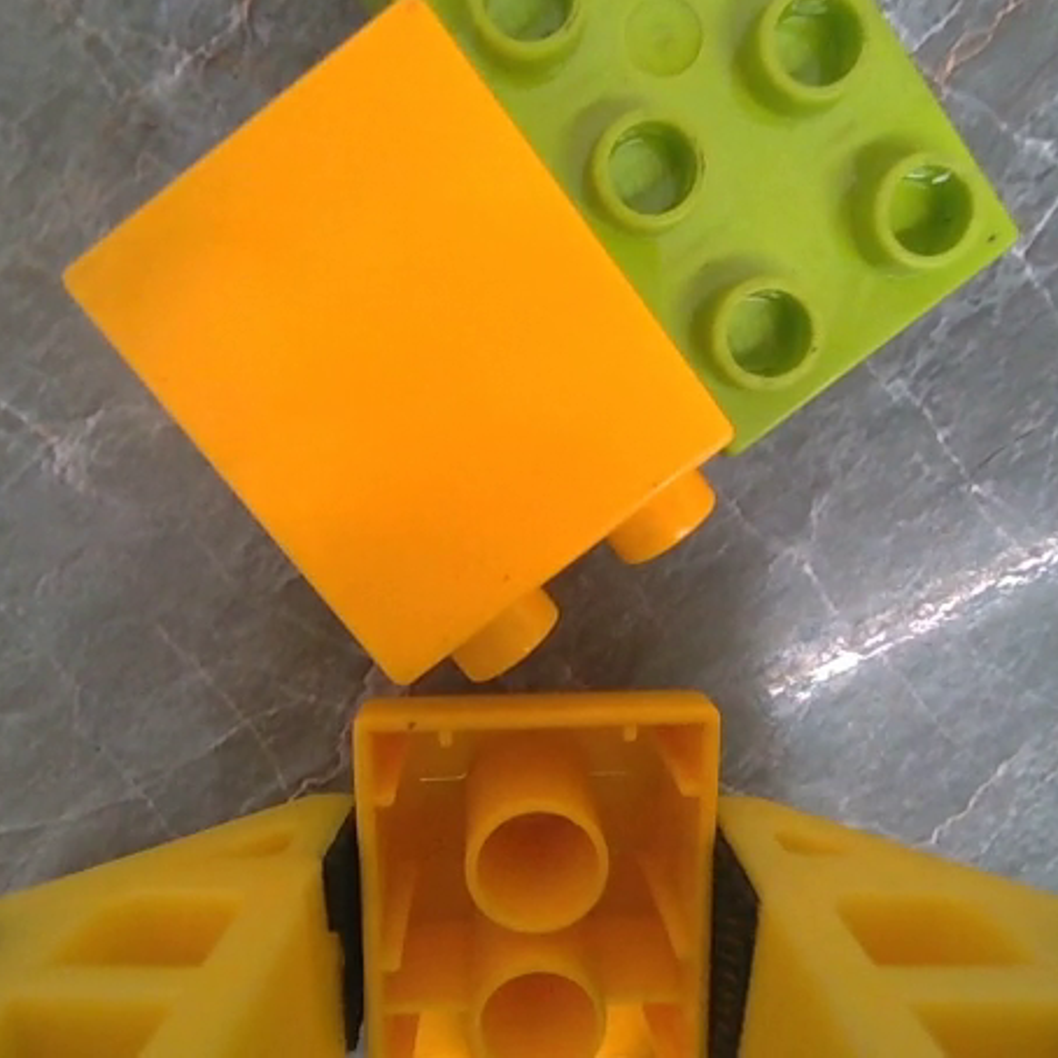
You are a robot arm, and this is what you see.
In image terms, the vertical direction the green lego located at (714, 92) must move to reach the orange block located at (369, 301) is down.
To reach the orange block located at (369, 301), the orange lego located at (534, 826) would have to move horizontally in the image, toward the left.
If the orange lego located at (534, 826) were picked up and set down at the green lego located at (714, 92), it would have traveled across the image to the right.
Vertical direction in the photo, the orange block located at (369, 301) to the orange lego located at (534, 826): down.
